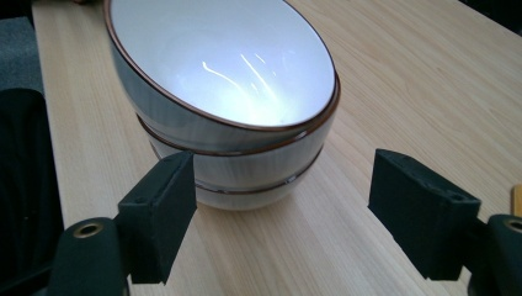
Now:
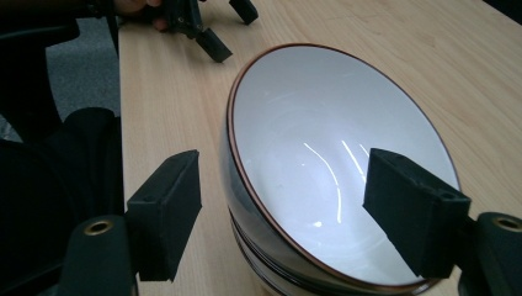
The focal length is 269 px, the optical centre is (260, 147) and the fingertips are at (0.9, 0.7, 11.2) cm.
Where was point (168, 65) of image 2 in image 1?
[91, 35]
